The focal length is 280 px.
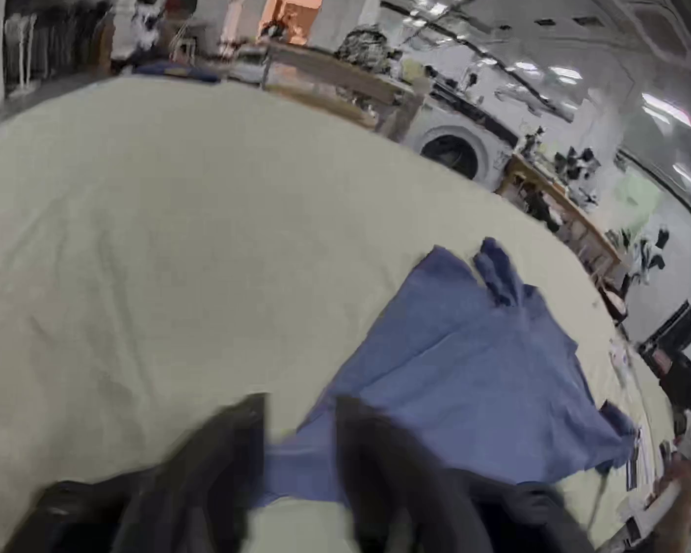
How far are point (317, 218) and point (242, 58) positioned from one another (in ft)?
12.03

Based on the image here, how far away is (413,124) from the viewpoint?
1310mm

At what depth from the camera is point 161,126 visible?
14.88 inches

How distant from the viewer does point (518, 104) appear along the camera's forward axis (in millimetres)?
4557

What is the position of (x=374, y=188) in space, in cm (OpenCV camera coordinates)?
(6.0, -17.0, 53.1)

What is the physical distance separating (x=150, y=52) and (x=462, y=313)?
380.3cm

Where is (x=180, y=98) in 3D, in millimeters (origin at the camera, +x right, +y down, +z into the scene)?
(-371, -428, 492)

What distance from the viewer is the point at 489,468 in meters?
0.24

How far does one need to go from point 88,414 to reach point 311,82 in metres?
2.01

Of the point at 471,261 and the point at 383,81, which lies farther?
the point at 383,81

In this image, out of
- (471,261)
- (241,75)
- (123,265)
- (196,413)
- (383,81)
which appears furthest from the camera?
(241,75)

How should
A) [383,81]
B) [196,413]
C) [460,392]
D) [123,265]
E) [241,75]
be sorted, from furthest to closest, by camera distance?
[241,75] > [383,81] > [460,392] > [123,265] > [196,413]

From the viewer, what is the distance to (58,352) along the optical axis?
131mm

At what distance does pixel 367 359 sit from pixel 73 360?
26.2 cm

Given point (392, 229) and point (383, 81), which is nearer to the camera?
point (392, 229)

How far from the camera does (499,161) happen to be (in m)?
1.37

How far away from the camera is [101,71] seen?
201.0 cm

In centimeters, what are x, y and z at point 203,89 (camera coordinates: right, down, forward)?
(-37.0, -52.5, 59.0)

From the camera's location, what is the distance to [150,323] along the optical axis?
18.8 centimetres

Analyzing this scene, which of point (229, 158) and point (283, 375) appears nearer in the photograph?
point (283, 375)

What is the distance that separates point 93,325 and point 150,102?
55.1cm

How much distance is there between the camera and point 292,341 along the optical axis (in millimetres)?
243

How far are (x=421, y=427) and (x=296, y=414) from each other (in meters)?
0.13
